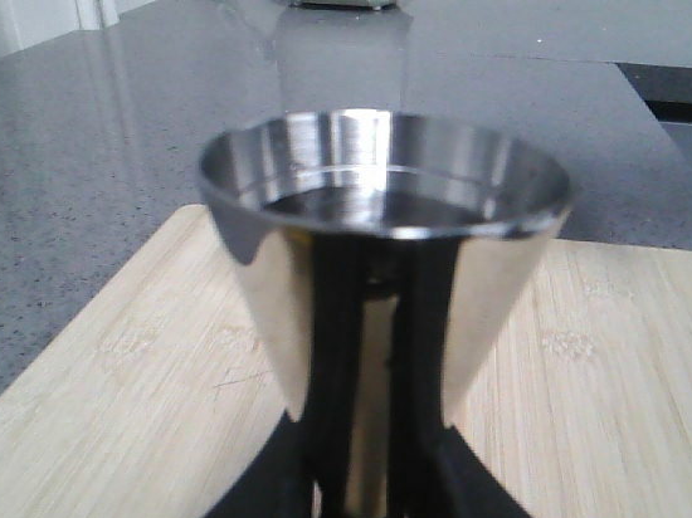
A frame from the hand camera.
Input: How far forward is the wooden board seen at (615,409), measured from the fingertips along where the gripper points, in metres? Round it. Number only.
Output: 0.08
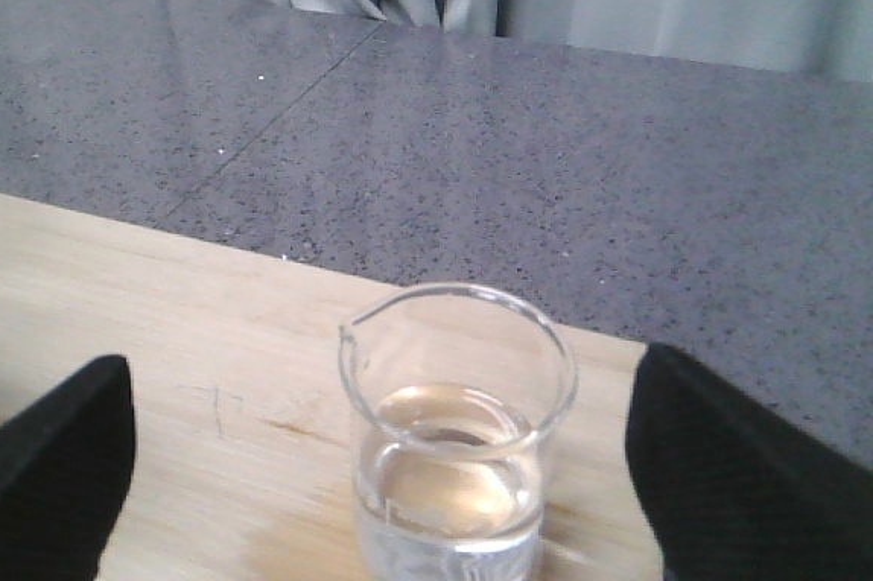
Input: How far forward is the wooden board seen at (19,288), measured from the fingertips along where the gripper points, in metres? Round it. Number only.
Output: 0.14
